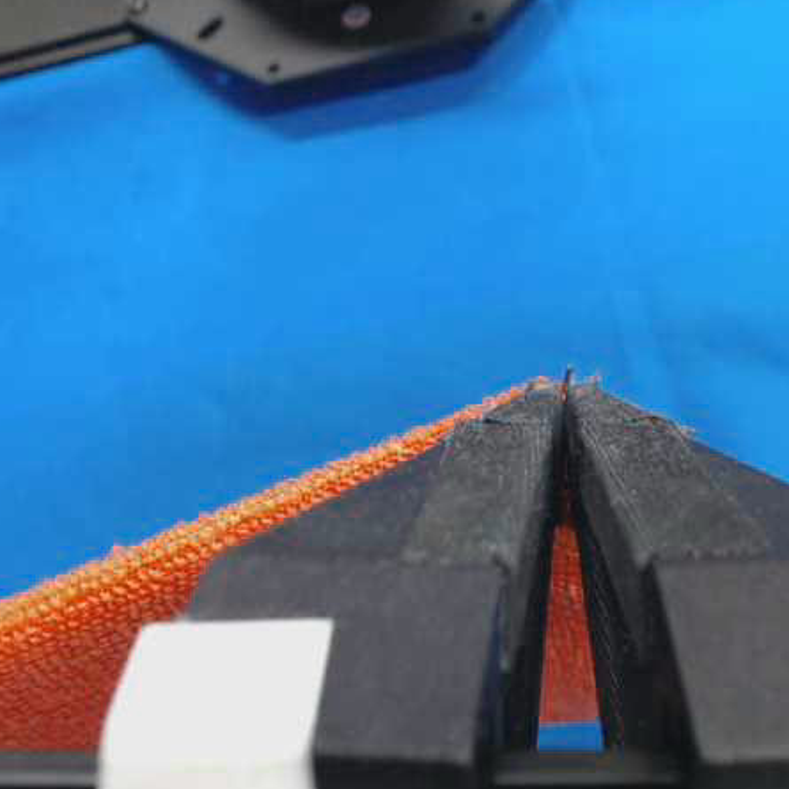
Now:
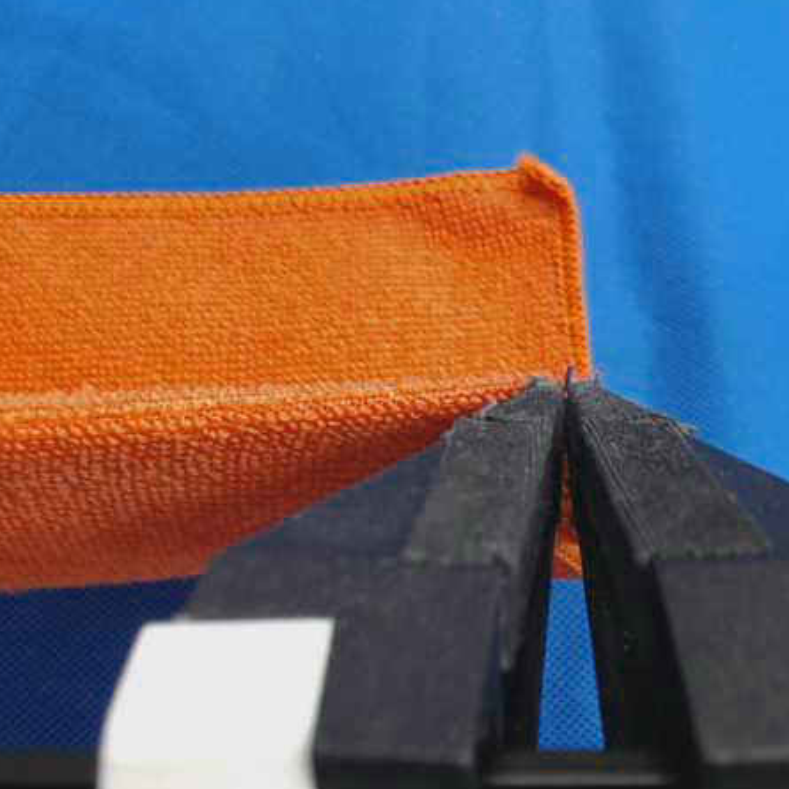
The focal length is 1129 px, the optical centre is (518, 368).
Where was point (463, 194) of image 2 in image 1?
hidden
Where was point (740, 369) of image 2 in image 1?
out of view
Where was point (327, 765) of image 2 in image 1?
on the gripper
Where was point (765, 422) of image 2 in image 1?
out of view
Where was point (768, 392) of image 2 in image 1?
out of view
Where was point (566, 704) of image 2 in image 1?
out of view
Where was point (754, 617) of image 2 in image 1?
on the gripper
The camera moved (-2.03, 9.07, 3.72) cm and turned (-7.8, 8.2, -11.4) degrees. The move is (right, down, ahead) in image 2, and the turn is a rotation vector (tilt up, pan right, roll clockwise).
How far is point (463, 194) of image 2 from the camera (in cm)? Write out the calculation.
In image 1: hidden, so can't triangulate
Depth by eye ≈ 25.5 cm
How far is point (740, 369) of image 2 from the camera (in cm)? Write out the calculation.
In image 1: out of view, so can't triangulate
Depth by eye ≈ 25.5 cm
